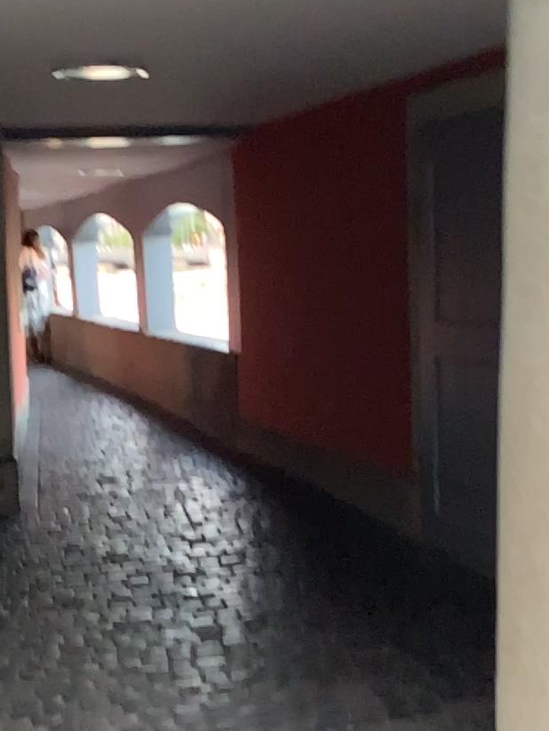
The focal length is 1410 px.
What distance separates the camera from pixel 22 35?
4.69 meters

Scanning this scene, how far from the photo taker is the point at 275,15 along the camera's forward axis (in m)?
4.61

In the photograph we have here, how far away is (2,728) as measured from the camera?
416cm

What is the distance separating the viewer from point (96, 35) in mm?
4803

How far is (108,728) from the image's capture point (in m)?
4.14
